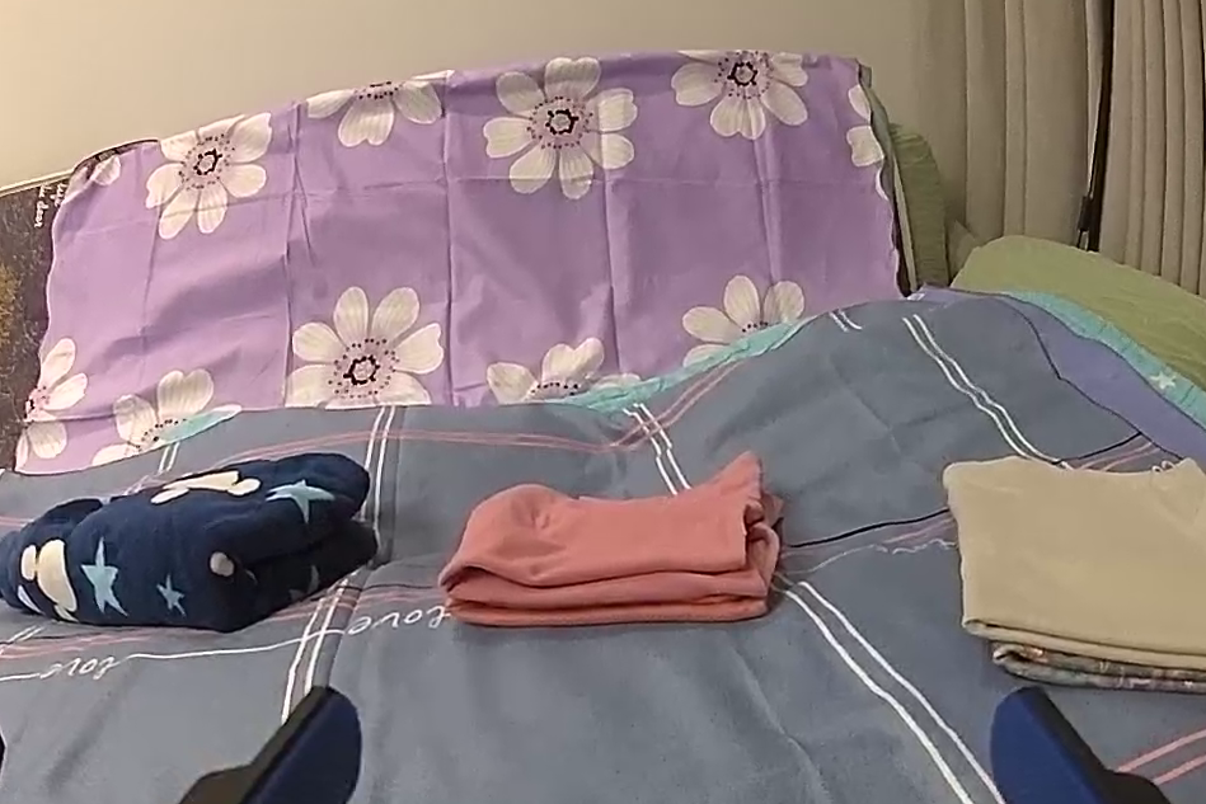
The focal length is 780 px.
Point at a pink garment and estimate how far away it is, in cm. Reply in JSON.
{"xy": [540, 554], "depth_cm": 50.4}
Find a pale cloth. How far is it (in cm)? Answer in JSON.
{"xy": [1176, 572], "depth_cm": 39.6}
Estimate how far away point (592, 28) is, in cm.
124.3
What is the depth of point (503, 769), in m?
0.362
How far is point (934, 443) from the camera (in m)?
0.715
